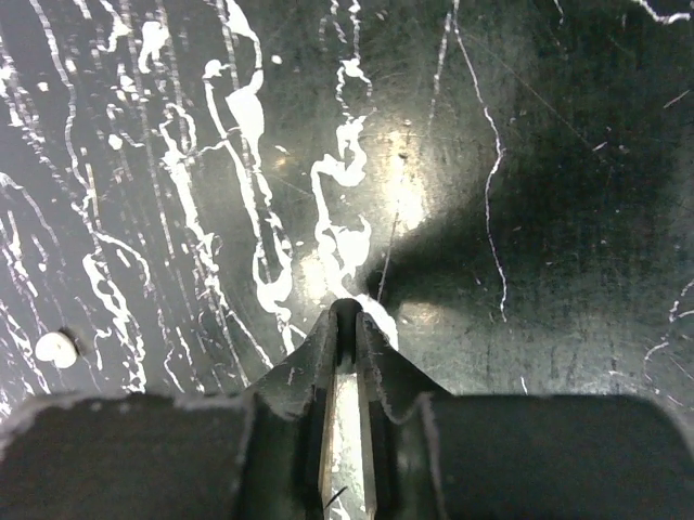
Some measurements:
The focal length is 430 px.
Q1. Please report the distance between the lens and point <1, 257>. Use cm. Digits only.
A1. 29.6

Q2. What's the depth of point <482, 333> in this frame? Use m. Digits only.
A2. 0.147

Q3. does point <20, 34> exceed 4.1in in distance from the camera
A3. Yes.

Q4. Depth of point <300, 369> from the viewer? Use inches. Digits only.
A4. 3.6

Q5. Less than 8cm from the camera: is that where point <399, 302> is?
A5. No.

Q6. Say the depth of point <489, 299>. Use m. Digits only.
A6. 0.140

